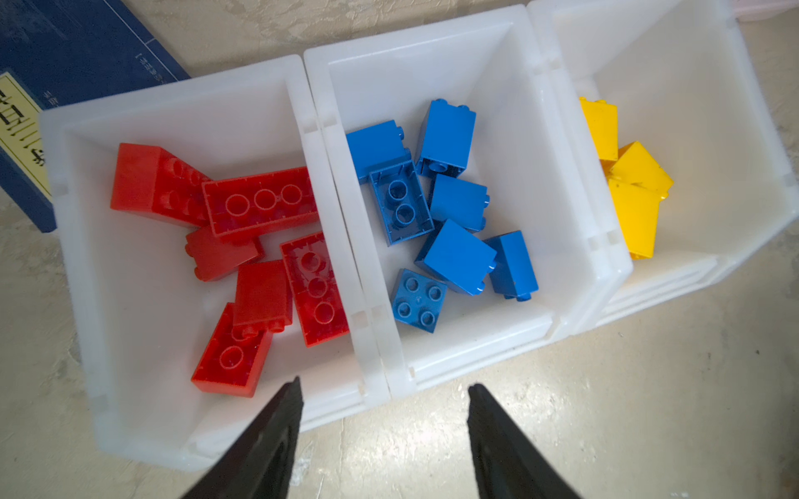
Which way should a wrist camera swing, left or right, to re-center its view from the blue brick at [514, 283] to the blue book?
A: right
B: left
B: left

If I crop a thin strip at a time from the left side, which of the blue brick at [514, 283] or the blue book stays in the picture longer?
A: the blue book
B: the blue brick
B: the blue brick

